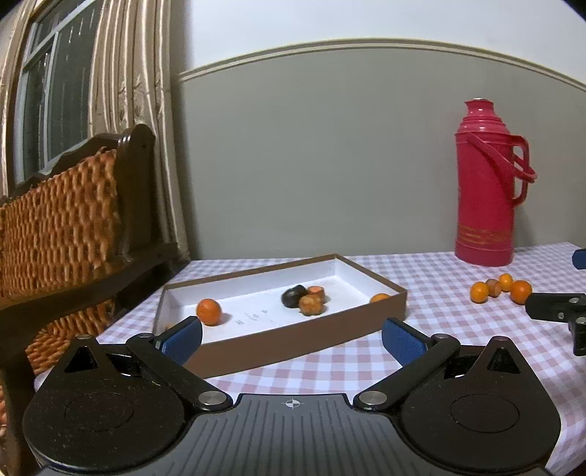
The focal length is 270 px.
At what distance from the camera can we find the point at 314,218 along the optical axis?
689mm

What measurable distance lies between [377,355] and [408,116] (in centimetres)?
56.7

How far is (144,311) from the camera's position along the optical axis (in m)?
0.440

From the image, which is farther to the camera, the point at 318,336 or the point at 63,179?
the point at 63,179

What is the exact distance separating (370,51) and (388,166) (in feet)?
1.036

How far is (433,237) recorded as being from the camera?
2.104 ft

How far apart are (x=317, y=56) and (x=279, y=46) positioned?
0.107 m

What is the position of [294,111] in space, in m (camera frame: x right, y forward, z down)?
(0.003, 0.623, -0.353)

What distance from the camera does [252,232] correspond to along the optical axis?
2.394 feet

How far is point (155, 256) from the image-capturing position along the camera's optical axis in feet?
1.972

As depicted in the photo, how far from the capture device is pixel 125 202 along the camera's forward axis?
57.4 centimetres

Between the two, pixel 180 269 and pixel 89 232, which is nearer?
pixel 89 232

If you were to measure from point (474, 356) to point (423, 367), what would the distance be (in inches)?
1.04

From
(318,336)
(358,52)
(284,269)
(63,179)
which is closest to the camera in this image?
(318,336)

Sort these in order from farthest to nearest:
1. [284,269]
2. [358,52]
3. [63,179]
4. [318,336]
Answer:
[63,179] → [358,52] → [284,269] → [318,336]

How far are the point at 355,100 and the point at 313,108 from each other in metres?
0.106

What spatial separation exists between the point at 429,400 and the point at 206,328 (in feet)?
1.203

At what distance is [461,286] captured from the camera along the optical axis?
424mm

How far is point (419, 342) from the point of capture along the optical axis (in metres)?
0.099

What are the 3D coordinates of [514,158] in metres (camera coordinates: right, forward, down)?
(0.488, 0.431, -0.207)

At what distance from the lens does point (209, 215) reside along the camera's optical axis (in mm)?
740

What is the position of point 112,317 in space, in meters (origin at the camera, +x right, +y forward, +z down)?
(-0.441, 0.550, 0.158)
